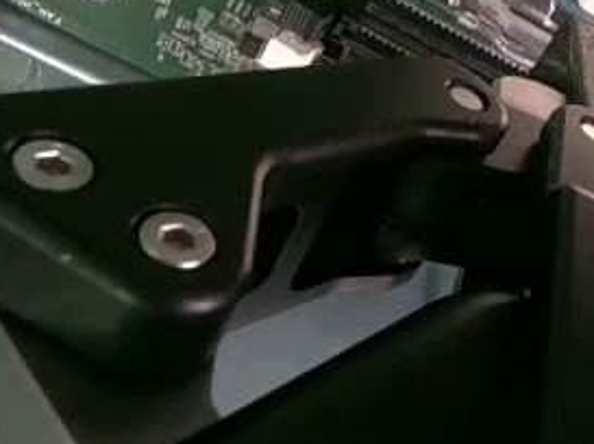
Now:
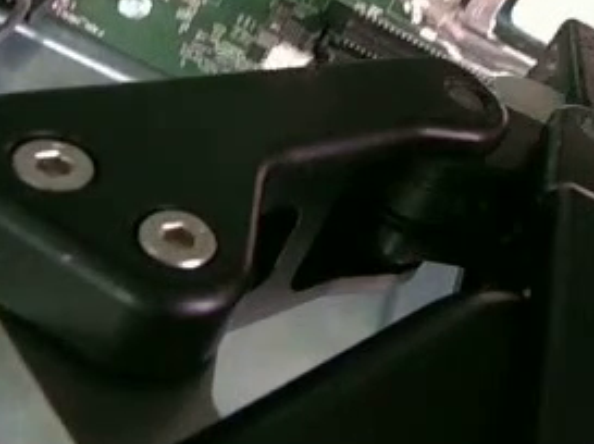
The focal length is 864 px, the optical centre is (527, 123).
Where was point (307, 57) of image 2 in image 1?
[314, 50]
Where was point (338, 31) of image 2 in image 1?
[354, 17]
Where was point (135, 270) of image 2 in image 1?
on the gripper
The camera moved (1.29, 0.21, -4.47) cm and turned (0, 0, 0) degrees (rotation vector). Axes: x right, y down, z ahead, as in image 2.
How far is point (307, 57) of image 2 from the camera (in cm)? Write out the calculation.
In image 1: (314, 50)
Lens distortion: small
Without the rotation = (314, 50) rotated by (0, 0, 0) degrees = (314, 50)
Disparity in x = 314 − 307 = 7 px, too small to triangulate
Estimated depth ≈ 20.9 cm
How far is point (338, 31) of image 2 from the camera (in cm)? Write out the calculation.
In image 1: (354, 17)
Lens distortion: small
Without the rotation = (354, 17) rotated by (0, 0, 0) degrees = (354, 17)
Disparity in x = 354 − 338 = 16 px
Pixels from centre = 354 − 527 = -173 px
Depth = (focal length × move right − pixels from centre × move ahead) / disparity = (864 × 1.29 − (-173) × (-4.47)) / 16 = (1114.56 − 773.31) / 16 = 341.25 / 16 = 21.3 cm
